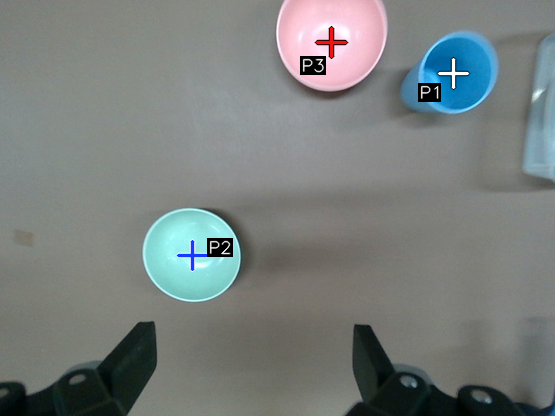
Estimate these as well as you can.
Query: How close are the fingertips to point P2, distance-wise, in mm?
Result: 376mm.
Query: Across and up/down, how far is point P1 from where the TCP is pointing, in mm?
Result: Right 241mm, then up 205mm.
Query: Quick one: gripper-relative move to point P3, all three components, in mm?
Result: Right 85mm, then up 252mm, then forward 323mm.
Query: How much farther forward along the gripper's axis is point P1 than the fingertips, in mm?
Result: 294mm.
